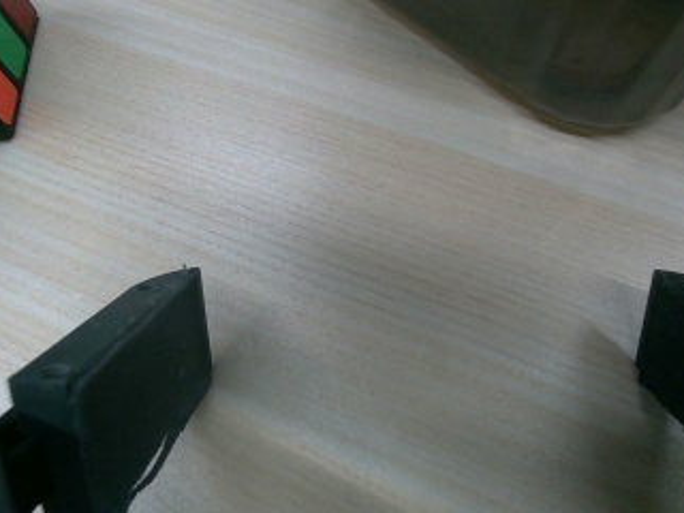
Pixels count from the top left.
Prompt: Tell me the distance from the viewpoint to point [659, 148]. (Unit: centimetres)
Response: 11.9 centimetres

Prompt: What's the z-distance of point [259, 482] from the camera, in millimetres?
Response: 91 millimetres

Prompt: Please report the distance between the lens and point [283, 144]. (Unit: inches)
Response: 5.1 inches

